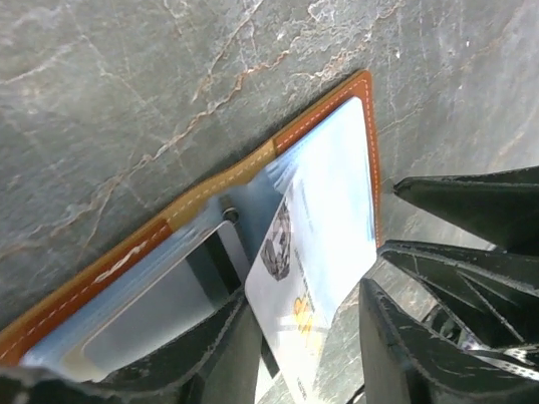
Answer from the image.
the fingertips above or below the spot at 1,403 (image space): above
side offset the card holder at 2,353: left 7.3 cm
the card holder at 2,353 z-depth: 10.3 cm
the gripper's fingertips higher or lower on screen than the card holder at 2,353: higher
